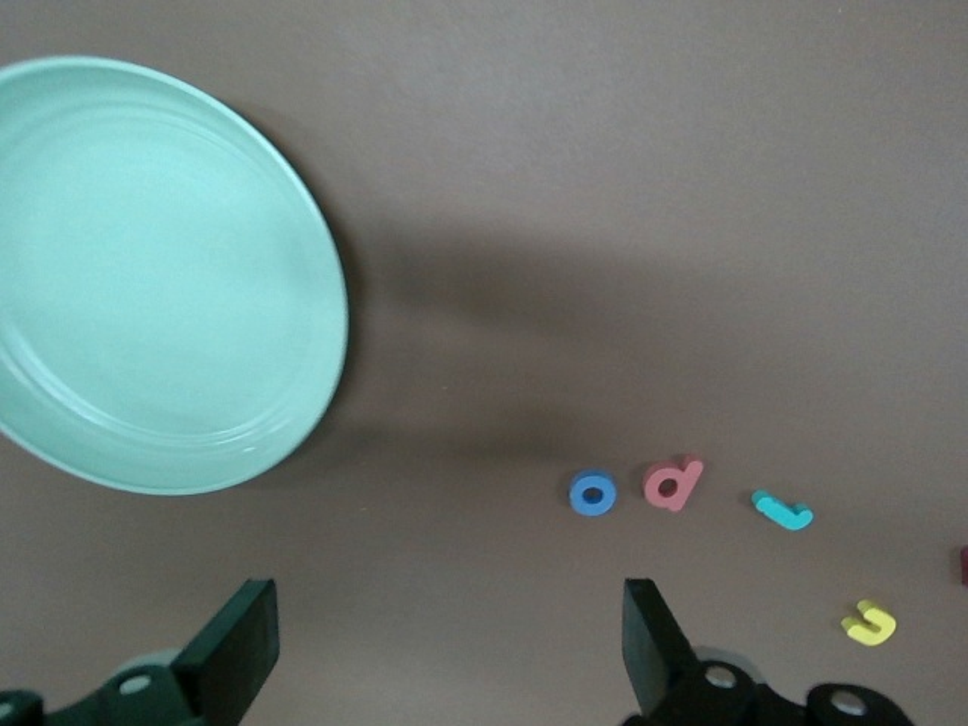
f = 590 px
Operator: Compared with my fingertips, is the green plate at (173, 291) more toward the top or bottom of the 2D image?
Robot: Top.
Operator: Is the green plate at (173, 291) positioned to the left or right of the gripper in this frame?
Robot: Left.
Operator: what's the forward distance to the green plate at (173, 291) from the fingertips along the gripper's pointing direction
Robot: 0.126 meters.
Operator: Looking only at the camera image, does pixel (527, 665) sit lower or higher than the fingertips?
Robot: Lower.
